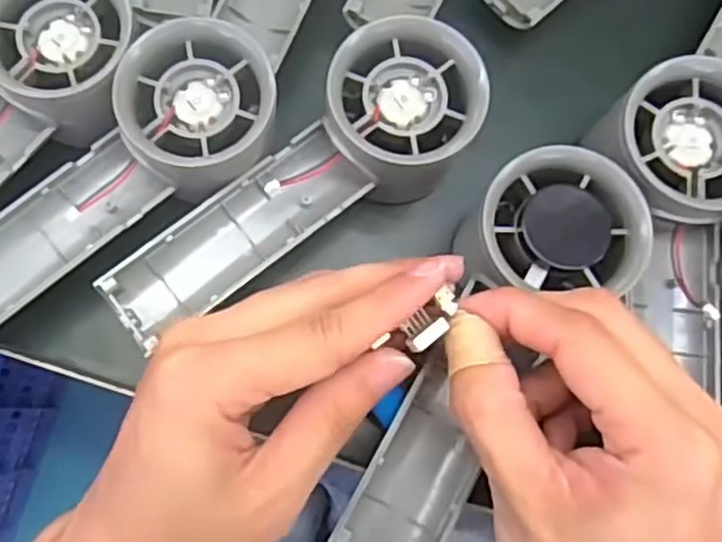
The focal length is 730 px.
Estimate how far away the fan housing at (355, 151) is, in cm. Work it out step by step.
Opposite edges: (145, 352), (466, 38)
Physical span ≈ 17.4 cm
Apparent span = √((466 − 145)² + (352 − 38)²) = 449 px
Distance = focal length × physical span / apparent span = 730 × 17.4 / 449 = 28.3 cm
